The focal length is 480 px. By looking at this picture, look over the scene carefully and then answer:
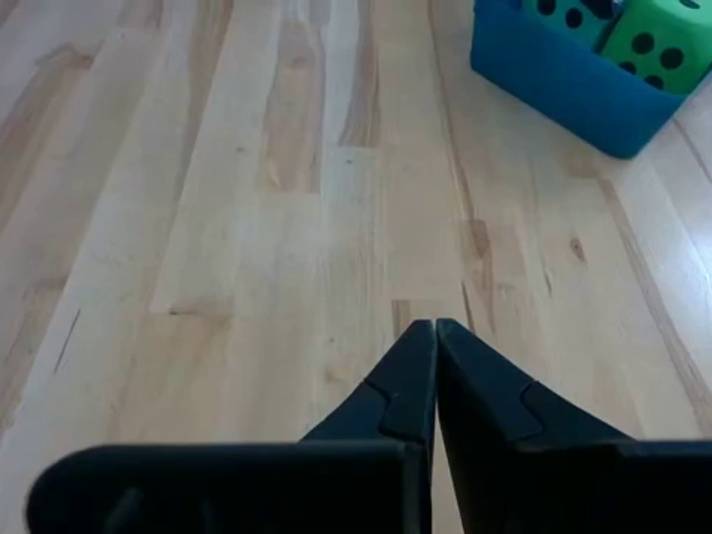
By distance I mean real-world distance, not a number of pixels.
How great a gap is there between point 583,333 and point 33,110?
1.283ft

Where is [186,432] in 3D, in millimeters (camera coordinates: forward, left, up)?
(231, 78, -77)

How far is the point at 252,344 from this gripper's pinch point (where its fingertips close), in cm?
16.9

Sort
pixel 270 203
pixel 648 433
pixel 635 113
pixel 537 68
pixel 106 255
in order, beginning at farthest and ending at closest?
pixel 537 68, pixel 635 113, pixel 270 203, pixel 106 255, pixel 648 433

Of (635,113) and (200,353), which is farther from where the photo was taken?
(635,113)

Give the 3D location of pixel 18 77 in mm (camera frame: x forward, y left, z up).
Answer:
(368, 242, 137)

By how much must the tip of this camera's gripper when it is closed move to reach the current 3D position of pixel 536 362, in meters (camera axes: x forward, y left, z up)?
(0.154, -0.081, -0.035)

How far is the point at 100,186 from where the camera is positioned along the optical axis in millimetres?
314

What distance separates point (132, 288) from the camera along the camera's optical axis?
0.896ft

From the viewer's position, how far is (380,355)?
10.23 inches

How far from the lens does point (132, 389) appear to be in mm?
241

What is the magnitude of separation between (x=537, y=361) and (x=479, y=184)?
0.449 ft

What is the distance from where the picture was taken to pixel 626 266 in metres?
0.307

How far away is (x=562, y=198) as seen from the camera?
1.115 ft

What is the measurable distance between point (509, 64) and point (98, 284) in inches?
13.43

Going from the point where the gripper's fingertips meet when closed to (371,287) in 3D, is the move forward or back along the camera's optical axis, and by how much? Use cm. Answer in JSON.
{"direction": "forward", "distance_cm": 17.6}

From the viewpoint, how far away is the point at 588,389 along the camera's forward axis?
0.255m

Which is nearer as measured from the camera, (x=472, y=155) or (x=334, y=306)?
(x=334, y=306)

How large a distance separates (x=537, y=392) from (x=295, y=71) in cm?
38.3

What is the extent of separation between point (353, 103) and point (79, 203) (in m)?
0.204

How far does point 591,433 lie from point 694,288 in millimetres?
310

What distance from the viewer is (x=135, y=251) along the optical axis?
0.943 ft

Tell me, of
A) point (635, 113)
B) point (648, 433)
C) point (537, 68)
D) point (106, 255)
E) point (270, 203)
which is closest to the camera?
point (648, 433)

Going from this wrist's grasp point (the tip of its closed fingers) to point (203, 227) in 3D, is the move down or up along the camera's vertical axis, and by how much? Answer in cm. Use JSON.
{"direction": "up", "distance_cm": 4.2}

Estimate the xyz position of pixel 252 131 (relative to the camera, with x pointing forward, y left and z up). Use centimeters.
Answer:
(35.5, 7.3, 9.8)

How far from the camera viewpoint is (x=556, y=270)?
301 millimetres
